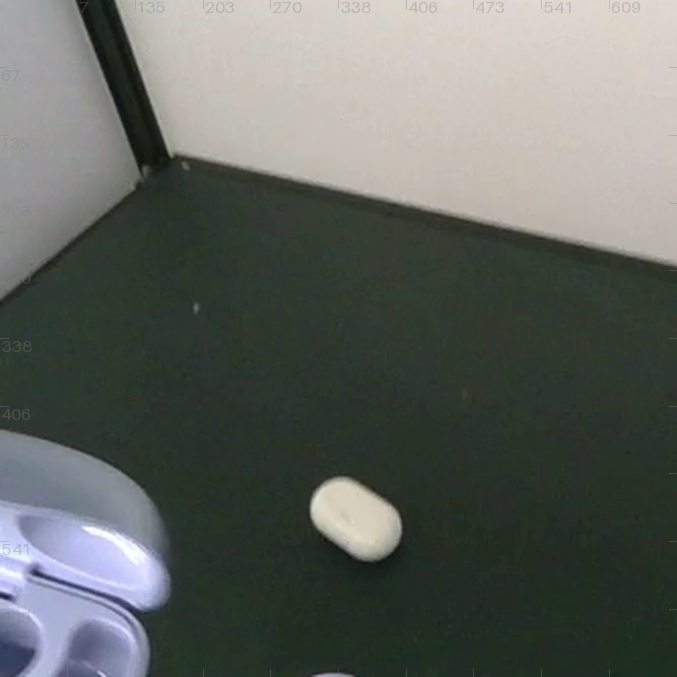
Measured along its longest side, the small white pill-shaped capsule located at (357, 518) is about 2.6 inches.
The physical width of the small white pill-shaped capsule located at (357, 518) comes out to 1.7 inches.
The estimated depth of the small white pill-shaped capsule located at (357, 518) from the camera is 22.1 inches.
